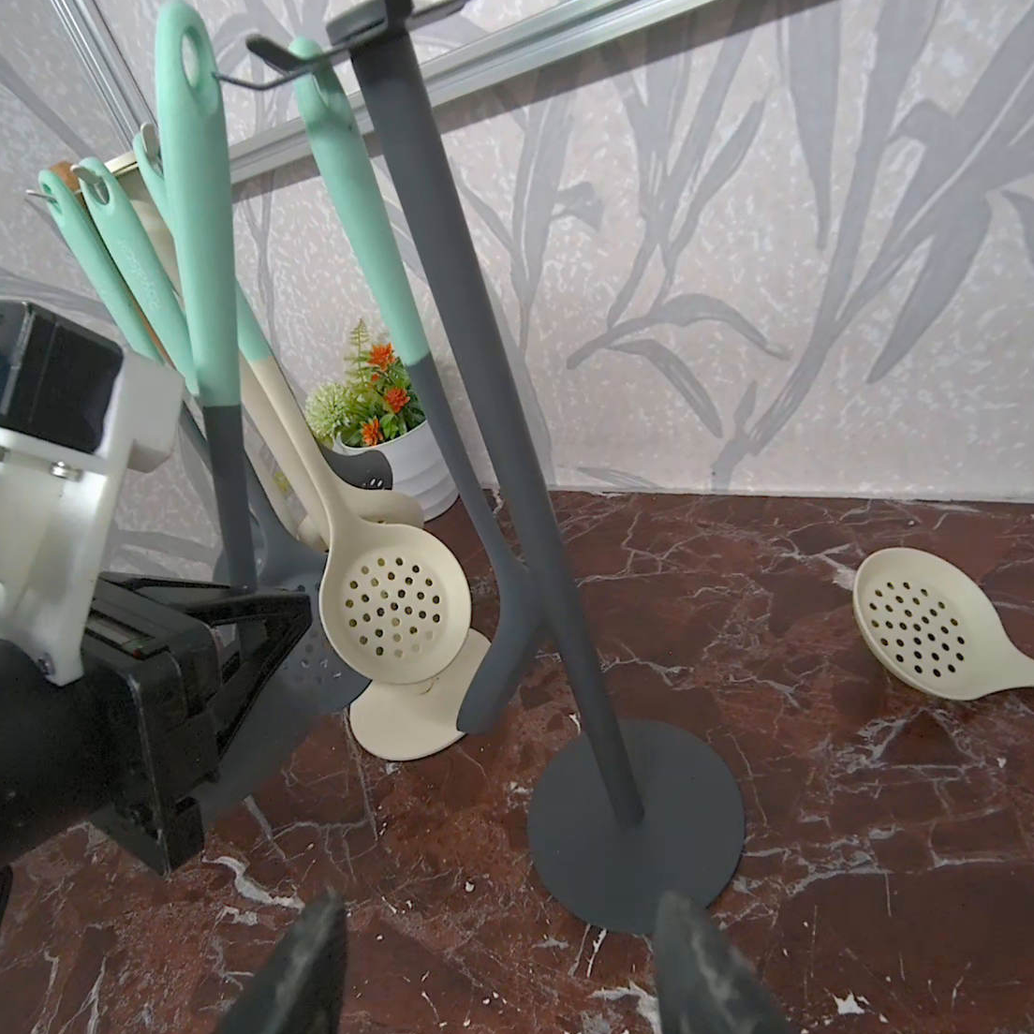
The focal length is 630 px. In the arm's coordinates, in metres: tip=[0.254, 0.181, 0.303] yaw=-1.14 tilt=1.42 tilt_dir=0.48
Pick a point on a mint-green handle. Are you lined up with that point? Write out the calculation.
Mint-green handle: at (331, 126)
Where the gripper would land, going straight down: below the image
Gap right in the image ≈ -0.026 m
Gap up in the image ≈ 0.200 m
Image right, in the arm's axes = (cos(yaw), sin(yaw)) = (cos(-1.14), sin(-1.14)) = (0.418, -0.909)
Image up, in the arm's axes = (-sin(yaw), cos(yaw)) = (0.909, 0.418)
Move = gap right * image right + gap up * image up = -0.026 * (0.418, -0.909) + 0.200 * (0.909, 0.418) = (0.171, 0.107) m
Goal = tip + move = (0.254, 0.181) + (0.171, 0.107) = (0.425, 0.288) m
Distance to move = sqrt(0.171^2 + 0.107^2) = 0.202 m
Lined up (within 0.02 m)? 0.202 >= 0.02, so no
